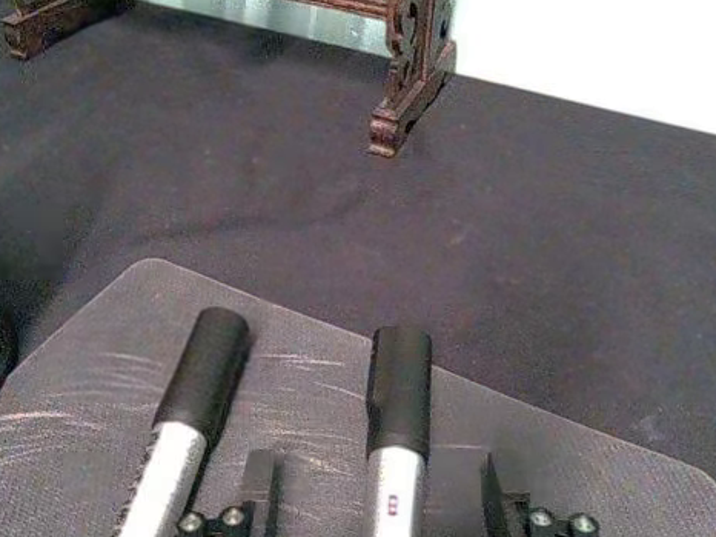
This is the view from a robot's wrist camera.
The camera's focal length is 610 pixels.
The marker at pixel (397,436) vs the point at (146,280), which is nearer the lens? Should be the marker at pixel (397,436).
